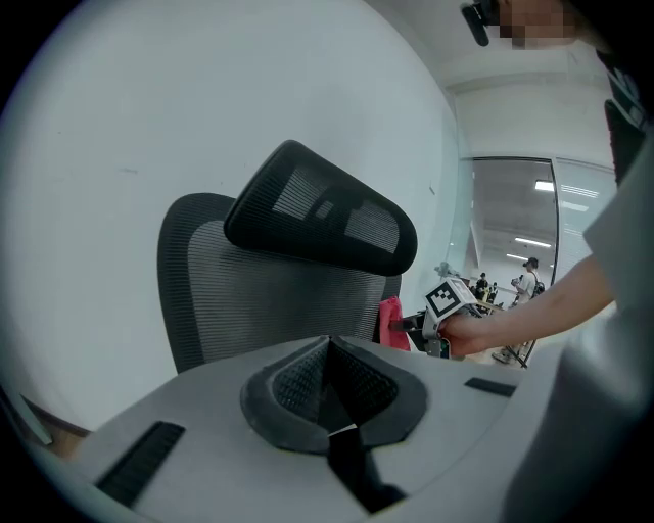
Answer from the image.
Give me the depth of the cloth located at <387, 310>.
36.2 cm
Is pixel <249, 323> more than 30 cm from where the picture was taken?
no
For this image, determine the depth of pixel <342, 135>.
35.9 cm
I'd like the distance from the camera to pixel <240, 190>.
26.1 cm
Determine whether pixel <279, 307> is located at a distance greater than 40 cm from the camera.
no
Depth order question: does pixel <414, 132> come after pixel <377, 351> going away from the camera?
yes
